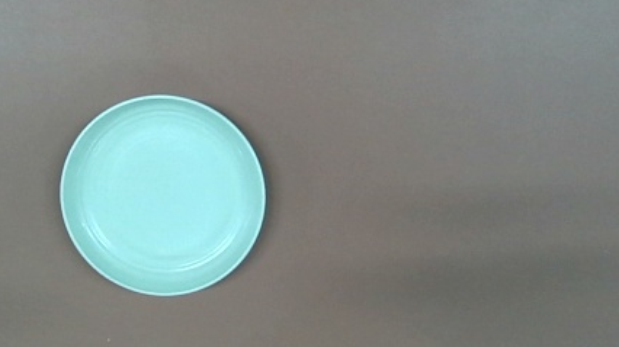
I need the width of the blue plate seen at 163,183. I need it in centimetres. 19.9 cm.
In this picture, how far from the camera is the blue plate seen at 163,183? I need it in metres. 0.564 m.
